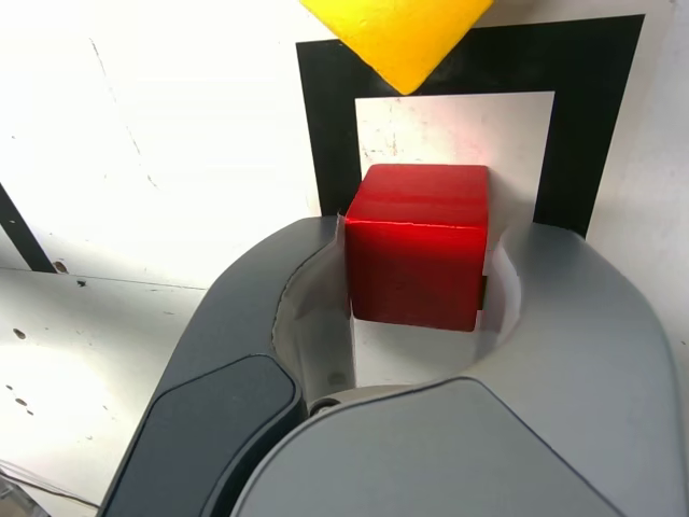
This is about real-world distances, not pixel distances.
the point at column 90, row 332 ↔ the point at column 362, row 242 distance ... 23 cm
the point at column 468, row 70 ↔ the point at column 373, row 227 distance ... 6 cm
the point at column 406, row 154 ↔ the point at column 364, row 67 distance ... 3 cm
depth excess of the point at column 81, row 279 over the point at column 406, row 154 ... 9 cm
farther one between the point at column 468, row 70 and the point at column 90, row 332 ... The point at column 90, row 332
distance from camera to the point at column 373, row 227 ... 12 cm
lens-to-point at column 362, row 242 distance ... 12 cm
